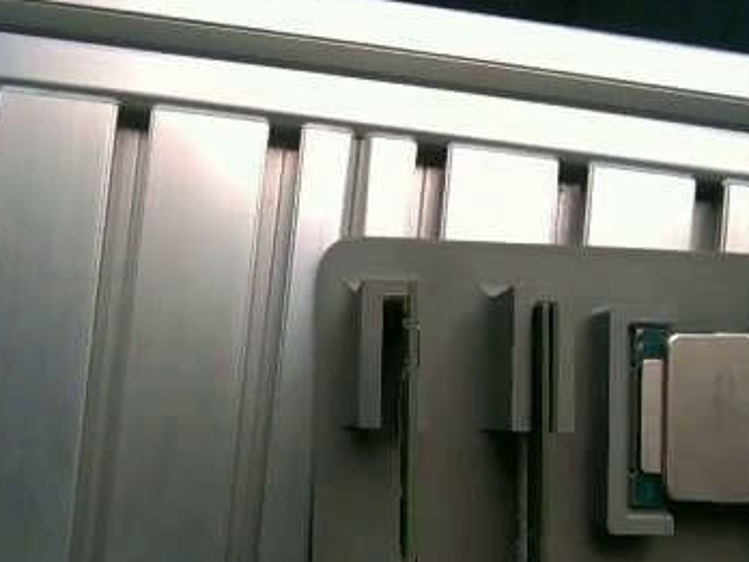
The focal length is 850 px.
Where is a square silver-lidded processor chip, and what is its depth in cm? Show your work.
Position in the image: (735, 386)
Edge pixels: (735, 334), (735, 502)
Size in pixels = 502 - 334 = 168 px
True size ≈ 4.3 cm
Distance from the camera = focal length × true size / size in pixels = 850 × 4.3 / 168 = 21.8 cm
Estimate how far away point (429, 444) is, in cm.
22.0
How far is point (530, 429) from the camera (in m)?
0.20
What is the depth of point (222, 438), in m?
0.22
